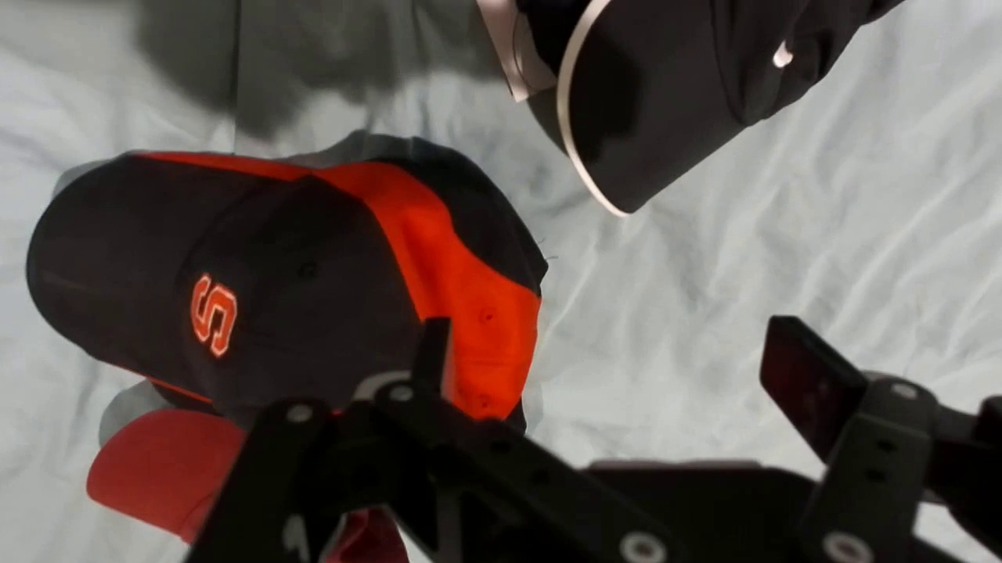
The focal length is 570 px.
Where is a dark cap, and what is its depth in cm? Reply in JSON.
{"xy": [245, 276], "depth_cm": 26.6}
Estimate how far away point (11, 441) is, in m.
0.42
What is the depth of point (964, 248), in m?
0.43
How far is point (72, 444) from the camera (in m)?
0.43
